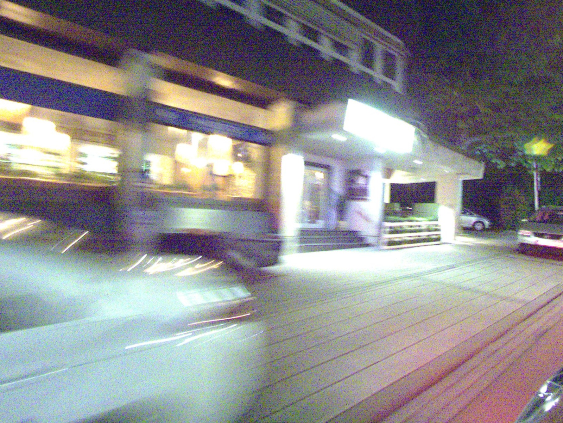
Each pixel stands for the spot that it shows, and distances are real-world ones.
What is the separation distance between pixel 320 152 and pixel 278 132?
2.69 metres

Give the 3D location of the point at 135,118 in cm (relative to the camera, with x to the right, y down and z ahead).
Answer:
(-274, -168, 651)

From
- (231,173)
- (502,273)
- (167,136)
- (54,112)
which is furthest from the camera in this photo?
(231,173)

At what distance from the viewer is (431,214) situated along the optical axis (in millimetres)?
13425

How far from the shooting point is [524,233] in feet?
36.9

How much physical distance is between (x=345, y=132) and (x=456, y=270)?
3.96 m

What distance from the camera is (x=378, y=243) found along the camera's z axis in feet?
37.1

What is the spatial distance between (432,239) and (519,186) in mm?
12985

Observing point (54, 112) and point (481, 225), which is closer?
point (54, 112)

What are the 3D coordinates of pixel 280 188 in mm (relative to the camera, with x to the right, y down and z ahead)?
(-15, -589, 9025)

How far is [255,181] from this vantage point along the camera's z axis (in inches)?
390

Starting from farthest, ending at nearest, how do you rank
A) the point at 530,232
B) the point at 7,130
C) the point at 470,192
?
the point at 470,192 > the point at 7,130 > the point at 530,232

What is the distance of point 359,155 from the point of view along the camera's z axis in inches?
465

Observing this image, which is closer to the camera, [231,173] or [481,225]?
[231,173]

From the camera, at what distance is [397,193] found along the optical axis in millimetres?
34512

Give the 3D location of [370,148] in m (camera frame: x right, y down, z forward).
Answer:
(2.65, -1.80, 10.40)

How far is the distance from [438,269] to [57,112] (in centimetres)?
852

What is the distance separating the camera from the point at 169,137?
14.6 m

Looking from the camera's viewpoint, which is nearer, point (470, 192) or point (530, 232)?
point (530, 232)

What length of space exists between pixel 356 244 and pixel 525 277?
4294mm

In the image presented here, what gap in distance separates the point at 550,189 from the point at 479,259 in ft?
68.9

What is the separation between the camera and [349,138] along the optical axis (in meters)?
9.20

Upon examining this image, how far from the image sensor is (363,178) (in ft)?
38.1
